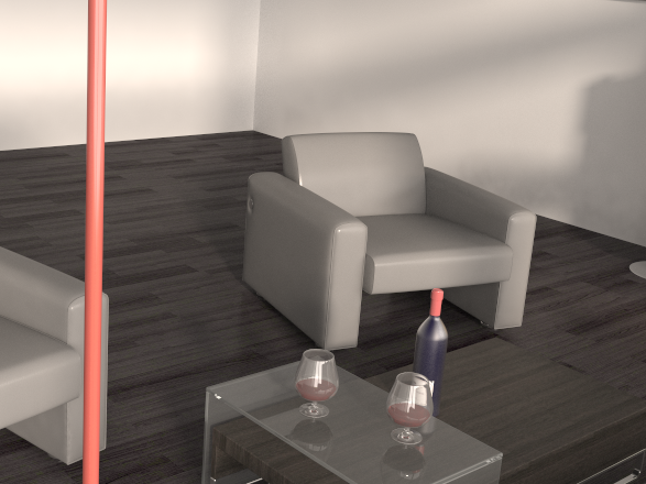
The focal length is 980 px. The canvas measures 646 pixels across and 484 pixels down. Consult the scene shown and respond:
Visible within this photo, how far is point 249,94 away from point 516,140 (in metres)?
2.66

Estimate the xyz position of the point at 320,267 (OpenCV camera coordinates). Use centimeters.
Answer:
(-1, 10, 366)

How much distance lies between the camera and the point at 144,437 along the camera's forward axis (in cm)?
302

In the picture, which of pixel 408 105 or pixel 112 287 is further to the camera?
pixel 408 105

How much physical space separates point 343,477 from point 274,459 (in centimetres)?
29

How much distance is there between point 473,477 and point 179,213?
11.3ft

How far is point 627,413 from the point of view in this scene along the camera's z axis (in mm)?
2892

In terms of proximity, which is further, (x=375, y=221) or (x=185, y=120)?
(x=185, y=120)

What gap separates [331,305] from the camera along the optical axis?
3.65 metres

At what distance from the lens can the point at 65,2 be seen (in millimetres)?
6690

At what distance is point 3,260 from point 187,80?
4.87 m

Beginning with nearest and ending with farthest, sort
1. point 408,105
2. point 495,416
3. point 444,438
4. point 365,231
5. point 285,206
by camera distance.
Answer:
point 444,438 → point 495,416 → point 365,231 → point 285,206 → point 408,105

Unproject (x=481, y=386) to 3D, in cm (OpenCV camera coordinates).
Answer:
(48, 44, 299)

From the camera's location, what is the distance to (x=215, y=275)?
14.9 feet

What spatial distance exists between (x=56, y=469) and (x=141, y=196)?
314cm

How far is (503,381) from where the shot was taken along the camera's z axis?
304 cm

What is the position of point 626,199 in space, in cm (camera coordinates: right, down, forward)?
(174, -24, 563)

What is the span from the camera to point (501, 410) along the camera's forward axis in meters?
2.84

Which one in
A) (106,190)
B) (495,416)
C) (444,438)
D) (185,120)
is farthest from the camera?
(185,120)

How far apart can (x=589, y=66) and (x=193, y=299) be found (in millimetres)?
2873

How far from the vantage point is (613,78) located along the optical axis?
5581 millimetres

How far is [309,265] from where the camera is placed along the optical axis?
3.73 meters

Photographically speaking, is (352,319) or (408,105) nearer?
(352,319)
